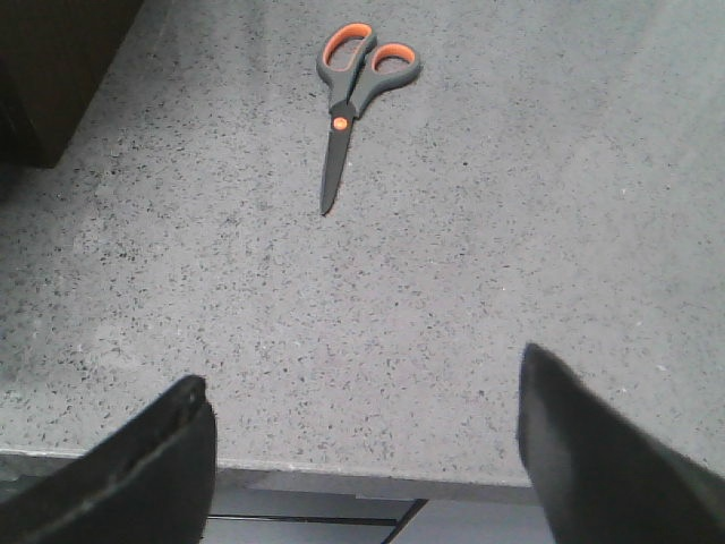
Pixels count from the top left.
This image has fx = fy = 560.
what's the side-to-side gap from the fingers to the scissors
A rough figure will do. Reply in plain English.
8 mm left or so.

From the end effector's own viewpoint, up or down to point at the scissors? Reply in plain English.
Up, in the camera frame.

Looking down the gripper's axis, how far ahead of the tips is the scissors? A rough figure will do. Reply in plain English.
Approximately 349 mm.

